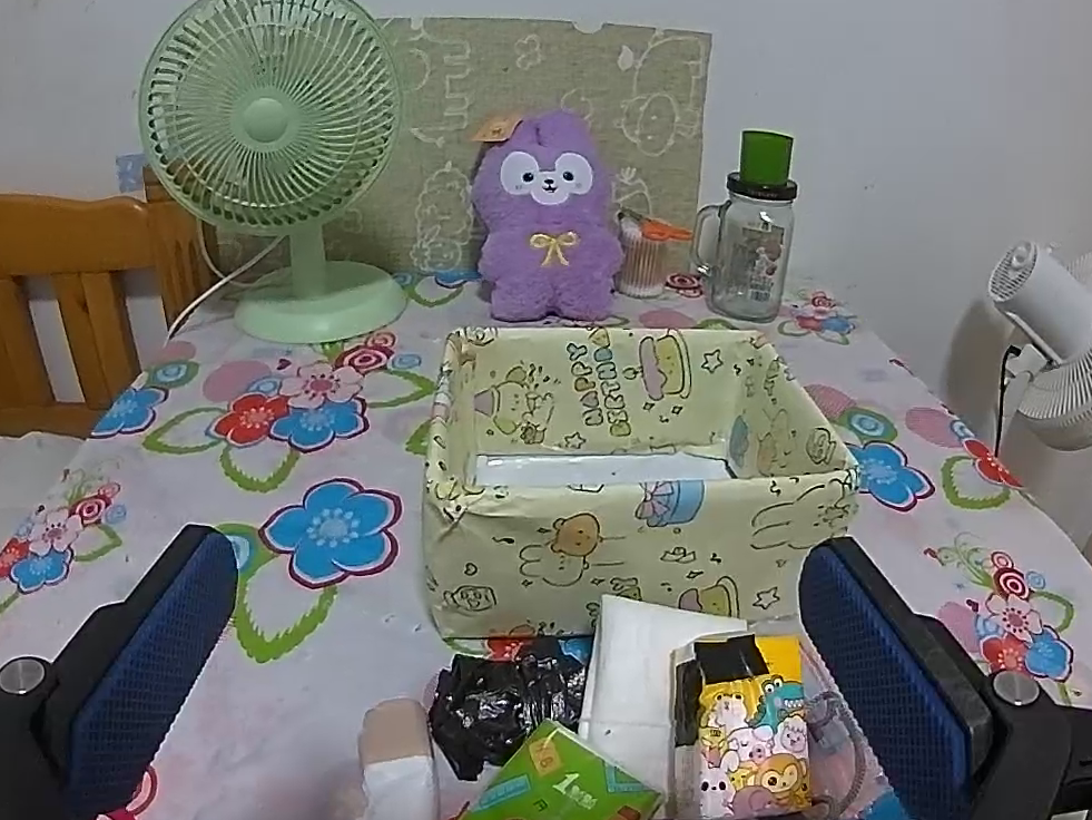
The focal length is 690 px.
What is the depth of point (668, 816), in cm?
21.7
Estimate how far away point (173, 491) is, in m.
0.404
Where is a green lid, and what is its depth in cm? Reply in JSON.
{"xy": [766, 158], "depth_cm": 61.2}
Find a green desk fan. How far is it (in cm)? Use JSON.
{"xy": [274, 159], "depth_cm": 49.7}
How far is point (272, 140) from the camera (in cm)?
48.6
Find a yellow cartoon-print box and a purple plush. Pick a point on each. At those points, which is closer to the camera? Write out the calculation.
Yellow cartoon-print box: pixel (637, 526), depth ~ 27.7 cm
Purple plush: pixel (547, 222), depth ~ 64.3 cm
Comparison: 27.7 < 64.3
Closer to the camera: yellow cartoon-print box
